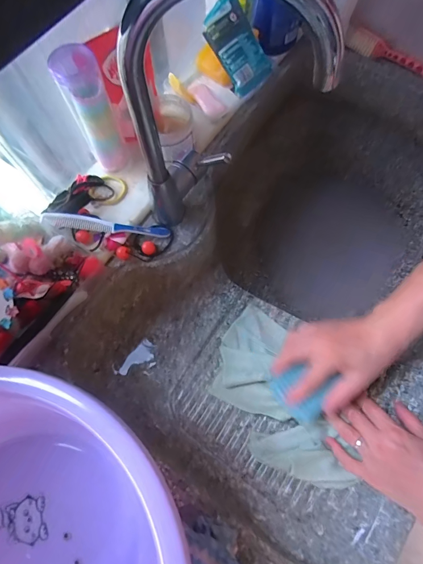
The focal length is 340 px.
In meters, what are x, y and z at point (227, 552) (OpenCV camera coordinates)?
(0.018, 0.304, 0.382)

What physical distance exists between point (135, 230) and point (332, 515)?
472mm

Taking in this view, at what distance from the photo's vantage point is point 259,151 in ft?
2.49

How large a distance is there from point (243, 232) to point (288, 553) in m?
0.55

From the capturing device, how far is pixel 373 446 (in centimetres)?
41.0

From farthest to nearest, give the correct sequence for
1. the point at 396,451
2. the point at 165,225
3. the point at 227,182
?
the point at 227,182 > the point at 165,225 > the point at 396,451

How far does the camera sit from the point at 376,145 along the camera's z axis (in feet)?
2.54

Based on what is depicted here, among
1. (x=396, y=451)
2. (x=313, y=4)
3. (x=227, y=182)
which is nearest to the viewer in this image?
(x=313, y=4)

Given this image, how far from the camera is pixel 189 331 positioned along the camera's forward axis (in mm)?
580

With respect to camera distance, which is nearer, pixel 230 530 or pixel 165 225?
pixel 230 530

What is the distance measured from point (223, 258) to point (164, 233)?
0.20 meters

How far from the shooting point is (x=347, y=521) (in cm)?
42.9

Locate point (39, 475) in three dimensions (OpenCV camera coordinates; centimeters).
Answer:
(-21.9, 24.6, 43.2)

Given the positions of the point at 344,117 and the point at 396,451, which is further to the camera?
the point at 344,117

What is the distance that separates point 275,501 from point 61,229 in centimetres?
48.4

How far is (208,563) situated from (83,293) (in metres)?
0.36

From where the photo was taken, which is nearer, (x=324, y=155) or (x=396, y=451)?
(x=396, y=451)

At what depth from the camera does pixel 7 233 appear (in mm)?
437

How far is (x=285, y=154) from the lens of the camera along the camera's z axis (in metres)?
0.78

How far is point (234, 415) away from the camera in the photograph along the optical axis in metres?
0.51

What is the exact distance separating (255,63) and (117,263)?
421 mm

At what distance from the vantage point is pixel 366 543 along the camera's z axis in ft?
1.34

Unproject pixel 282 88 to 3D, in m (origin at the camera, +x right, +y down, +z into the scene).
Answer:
(0.143, -0.390, 0.687)
